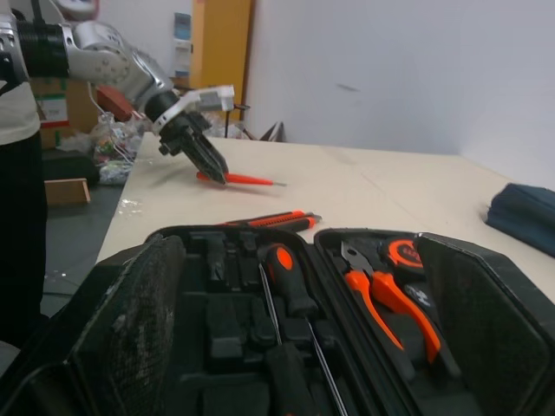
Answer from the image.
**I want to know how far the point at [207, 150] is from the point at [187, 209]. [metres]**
0.096

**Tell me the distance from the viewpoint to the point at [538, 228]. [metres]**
0.452

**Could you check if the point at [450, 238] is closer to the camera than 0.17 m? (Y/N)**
Y

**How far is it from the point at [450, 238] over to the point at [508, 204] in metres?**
0.489

